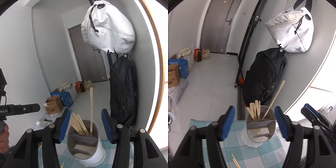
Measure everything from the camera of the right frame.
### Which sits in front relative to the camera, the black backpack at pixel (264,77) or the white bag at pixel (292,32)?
white bag

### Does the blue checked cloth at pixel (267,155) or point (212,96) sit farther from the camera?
point (212,96)

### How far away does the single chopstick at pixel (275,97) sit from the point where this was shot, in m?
0.252

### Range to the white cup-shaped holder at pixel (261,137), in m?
0.254

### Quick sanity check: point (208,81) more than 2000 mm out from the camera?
Nope.

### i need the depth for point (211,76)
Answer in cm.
119.9

